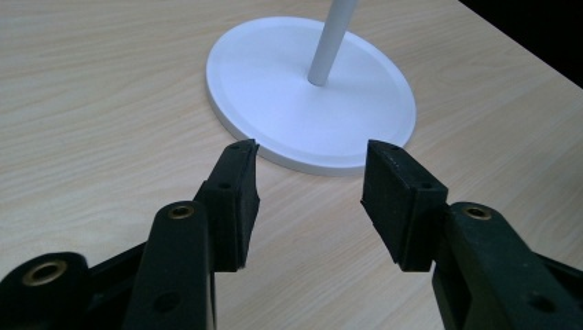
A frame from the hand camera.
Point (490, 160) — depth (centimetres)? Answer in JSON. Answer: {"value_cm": 29.8}
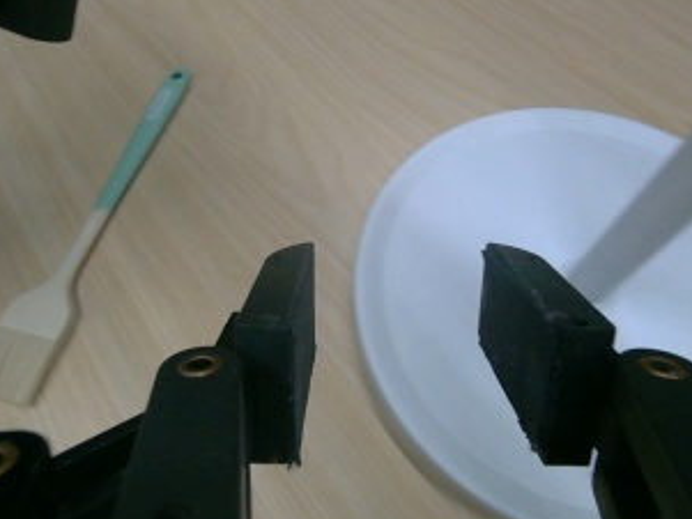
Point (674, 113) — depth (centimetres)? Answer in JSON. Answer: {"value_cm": 27.8}
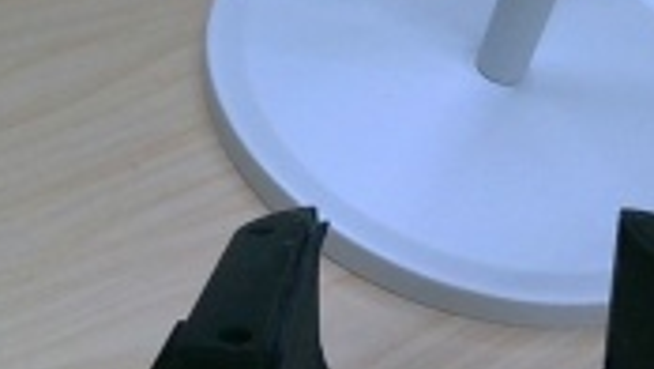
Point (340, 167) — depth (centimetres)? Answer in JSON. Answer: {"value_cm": 25.7}
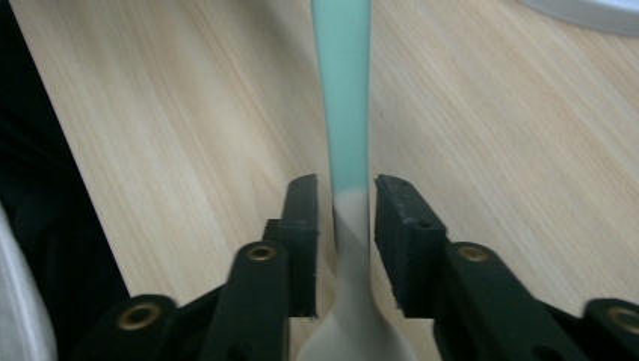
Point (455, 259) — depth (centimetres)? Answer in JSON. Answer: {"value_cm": 6.4}
